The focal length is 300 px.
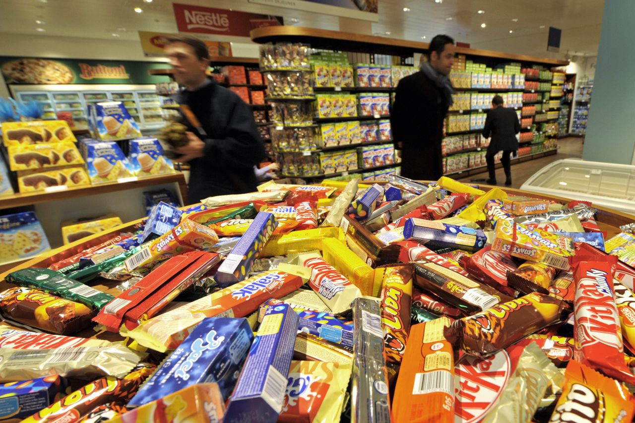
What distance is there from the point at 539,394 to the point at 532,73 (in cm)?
991

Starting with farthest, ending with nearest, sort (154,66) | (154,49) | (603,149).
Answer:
1. (154,66)
2. (154,49)
3. (603,149)

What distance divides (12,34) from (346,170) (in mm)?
8536

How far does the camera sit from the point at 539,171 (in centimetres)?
228

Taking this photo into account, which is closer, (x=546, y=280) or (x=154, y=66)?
(x=546, y=280)

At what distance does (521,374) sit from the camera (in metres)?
0.50

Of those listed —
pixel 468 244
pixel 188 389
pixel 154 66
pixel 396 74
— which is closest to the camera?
pixel 188 389

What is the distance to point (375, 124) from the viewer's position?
4738 millimetres

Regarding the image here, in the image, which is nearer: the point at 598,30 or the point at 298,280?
the point at 298,280

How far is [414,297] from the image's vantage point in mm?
760

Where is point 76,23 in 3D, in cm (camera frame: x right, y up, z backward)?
(-515, 402, -638)

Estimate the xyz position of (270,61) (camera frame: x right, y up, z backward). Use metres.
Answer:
(-0.56, 1.78, -3.53)

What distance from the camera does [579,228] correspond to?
1.03 metres

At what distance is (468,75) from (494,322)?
6789mm

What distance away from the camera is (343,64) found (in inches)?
161

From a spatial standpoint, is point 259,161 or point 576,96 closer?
point 259,161

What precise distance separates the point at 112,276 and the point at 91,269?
0.34ft

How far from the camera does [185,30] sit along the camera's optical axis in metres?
5.02

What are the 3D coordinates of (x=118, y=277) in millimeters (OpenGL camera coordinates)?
(-687, -230, -1032)

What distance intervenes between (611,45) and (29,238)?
539 centimetres

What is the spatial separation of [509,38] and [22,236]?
1538 centimetres

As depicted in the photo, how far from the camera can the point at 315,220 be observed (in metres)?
1.19

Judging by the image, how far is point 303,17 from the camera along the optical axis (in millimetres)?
6520
